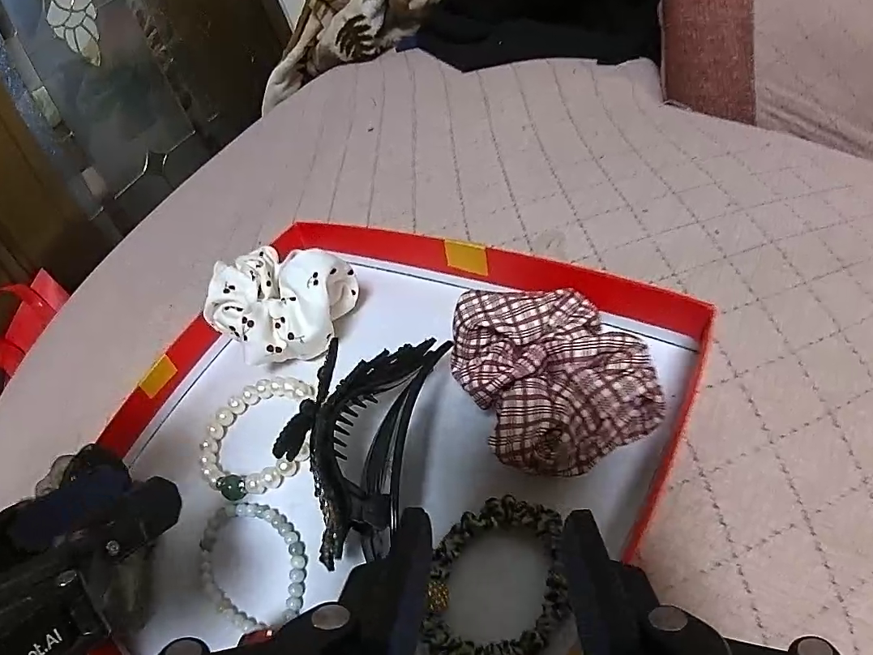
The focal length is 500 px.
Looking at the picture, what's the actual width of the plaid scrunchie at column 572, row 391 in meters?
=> Something like 0.059 meters.
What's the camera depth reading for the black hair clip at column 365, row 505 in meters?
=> I'd say 0.157 meters.
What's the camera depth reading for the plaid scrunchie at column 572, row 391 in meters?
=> Estimated at 0.172 meters.
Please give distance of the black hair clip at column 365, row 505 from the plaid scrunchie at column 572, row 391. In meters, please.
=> 0.080 meters
